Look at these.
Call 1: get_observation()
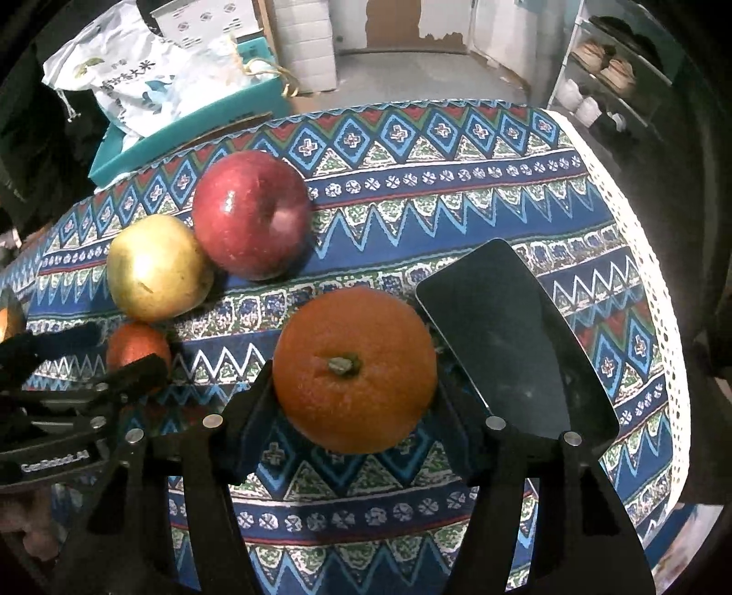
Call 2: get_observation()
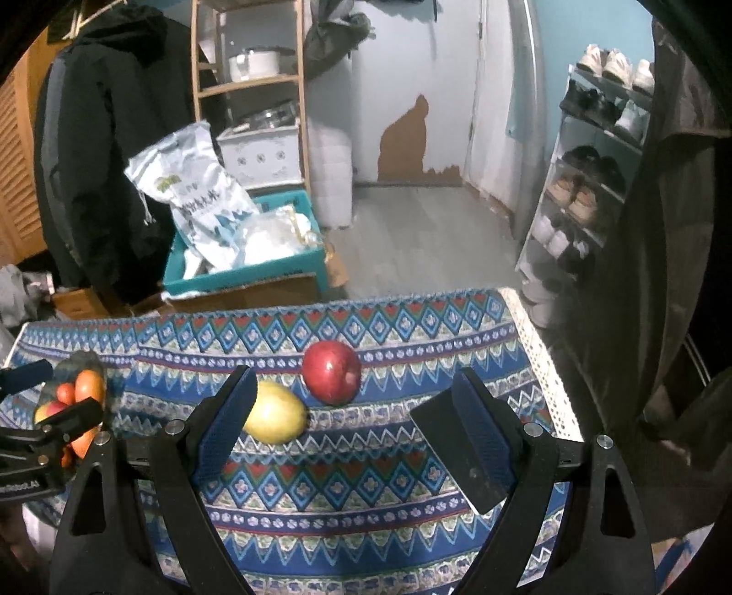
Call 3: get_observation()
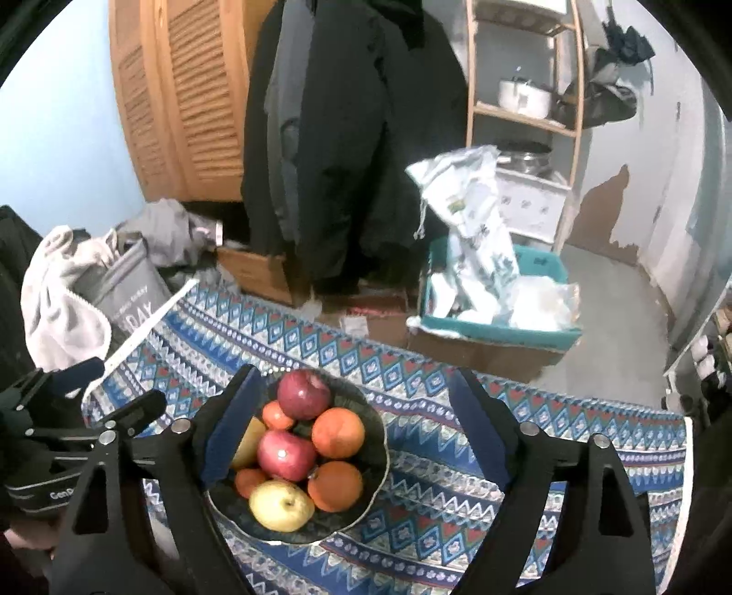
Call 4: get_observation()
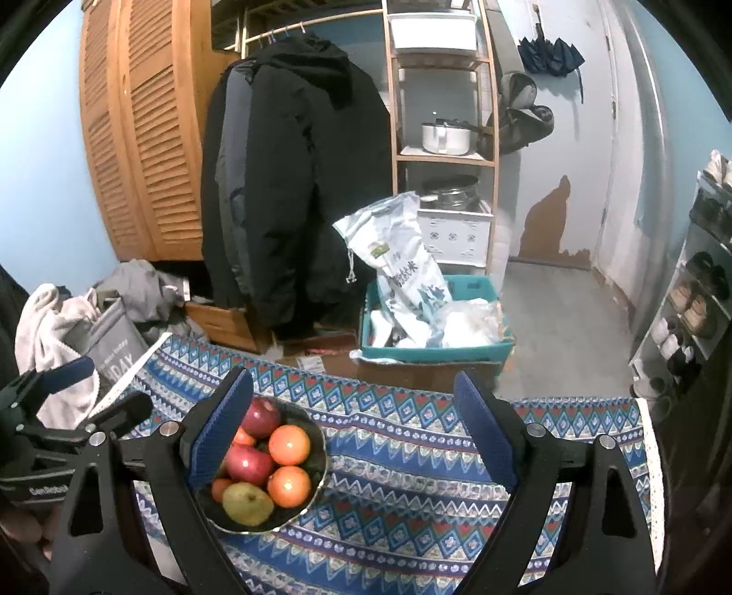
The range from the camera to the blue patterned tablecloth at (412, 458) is thirty-seven centimetres.
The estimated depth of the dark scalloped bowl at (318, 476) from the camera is thirty-three centimetres.
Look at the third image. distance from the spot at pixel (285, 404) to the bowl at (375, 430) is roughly twelve centimetres
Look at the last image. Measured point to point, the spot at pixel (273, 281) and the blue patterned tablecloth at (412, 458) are fifty centimetres apart.
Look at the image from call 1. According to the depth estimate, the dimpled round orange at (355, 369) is eight centimetres from the camera.
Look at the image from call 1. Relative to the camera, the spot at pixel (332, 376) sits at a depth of eight centimetres.
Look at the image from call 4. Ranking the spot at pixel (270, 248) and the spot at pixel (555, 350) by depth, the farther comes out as the spot at pixel (555, 350).
